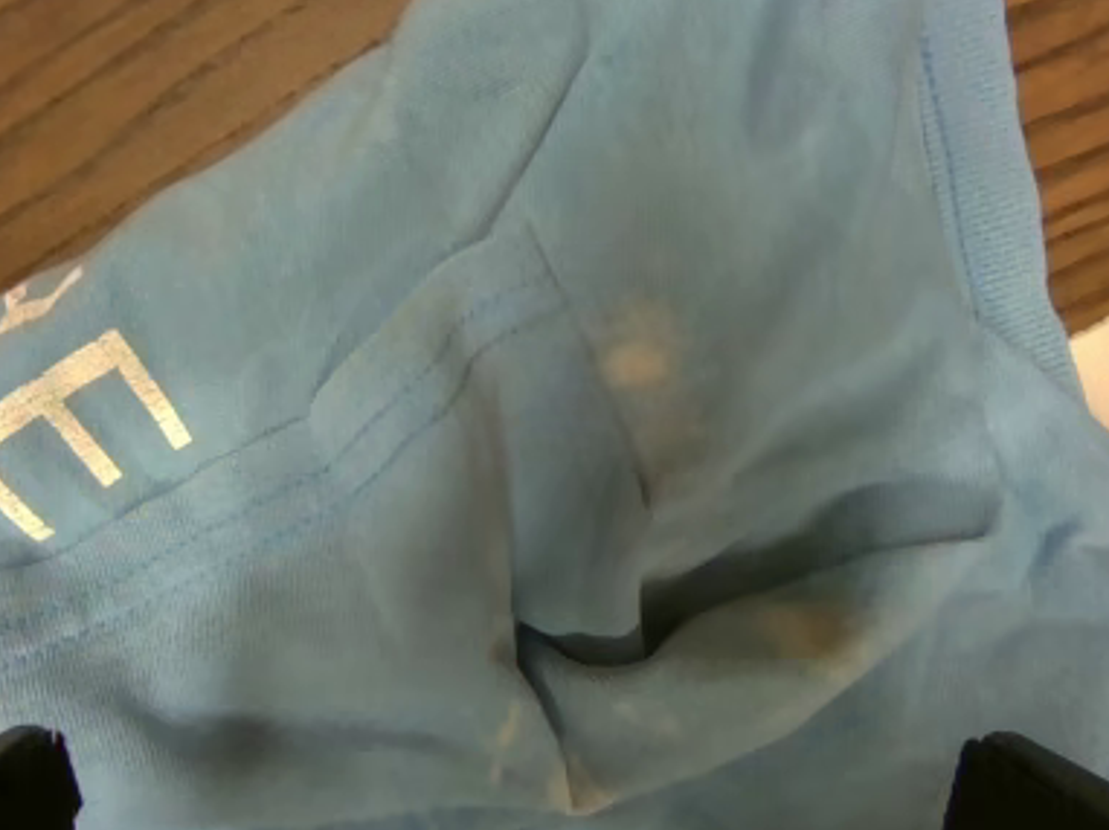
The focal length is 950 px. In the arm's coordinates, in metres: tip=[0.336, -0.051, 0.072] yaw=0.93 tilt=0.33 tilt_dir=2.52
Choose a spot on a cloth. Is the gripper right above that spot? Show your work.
Cloth: at (524, 500)
Going straight down, the gripper lands at: (514, 607)
Offset right in the image ≈ 0.001 m
Offset up in the image ≈ 0.018 m
Image right, in the arm's axes = (cos(yaw), sin(yaw)) = (cos(0.93), sin(0.93)) = (0.598, 0.802)
Image up, in the arm's axes = (-sin(yaw), cos(yaw)) = (-0.802, 0.598)
Move = offset right · image right + offset up · image up = 0.001 · (0.598, 0.802) + 0.018 · (-0.802, 0.598) = (-0.014, 0.012) m
New position = tip + move = (0.336, -0.051) + (-0.014, 0.012) = (0.322, -0.039) m
Distance to move = √((-0.014)² + 0.012²) = 0.018 m
Lined up (within 0.02 m)? 0.018 < 0.02, so yes
